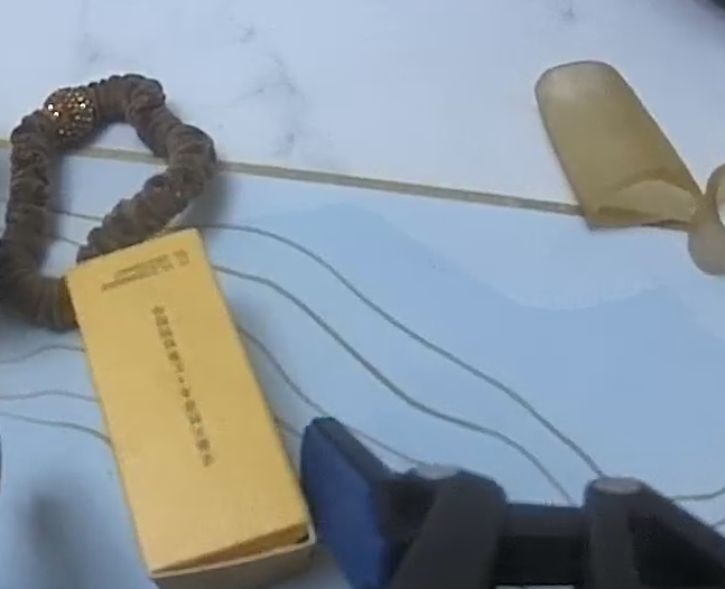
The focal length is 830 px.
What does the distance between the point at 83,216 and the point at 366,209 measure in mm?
75

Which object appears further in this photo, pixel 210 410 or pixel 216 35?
pixel 216 35

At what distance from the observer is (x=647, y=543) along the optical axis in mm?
89

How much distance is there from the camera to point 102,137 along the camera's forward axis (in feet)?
0.75

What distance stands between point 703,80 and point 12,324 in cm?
22.4

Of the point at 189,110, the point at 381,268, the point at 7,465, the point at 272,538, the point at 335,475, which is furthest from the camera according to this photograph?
the point at 189,110

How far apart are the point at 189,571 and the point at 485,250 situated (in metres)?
0.11

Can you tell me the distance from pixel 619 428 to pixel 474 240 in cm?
6.1

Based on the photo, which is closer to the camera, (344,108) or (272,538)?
(272,538)

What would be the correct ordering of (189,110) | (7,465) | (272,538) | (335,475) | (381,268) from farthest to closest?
(189,110)
(381,268)
(7,465)
(272,538)
(335,475)

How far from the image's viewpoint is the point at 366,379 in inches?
7.61

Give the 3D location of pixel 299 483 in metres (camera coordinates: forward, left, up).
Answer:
(0.147, 0.010, -0.034)

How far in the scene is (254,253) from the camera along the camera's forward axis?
21.0 centimetres

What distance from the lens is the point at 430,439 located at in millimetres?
185

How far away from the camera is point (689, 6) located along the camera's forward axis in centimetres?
27.6

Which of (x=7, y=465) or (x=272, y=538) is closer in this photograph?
(x=272, y=538)

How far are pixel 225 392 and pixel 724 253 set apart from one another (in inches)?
5.45

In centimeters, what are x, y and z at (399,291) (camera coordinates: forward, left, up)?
(20.6, -0.9, 0.1)

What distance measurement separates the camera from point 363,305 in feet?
0.67

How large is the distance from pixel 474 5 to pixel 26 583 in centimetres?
22.1

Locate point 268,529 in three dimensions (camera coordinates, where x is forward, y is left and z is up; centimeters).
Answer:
(14.1, 1.5, -4.1)

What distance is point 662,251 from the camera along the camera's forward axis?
21.6 centimetres

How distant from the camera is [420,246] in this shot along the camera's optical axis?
0.701 feet
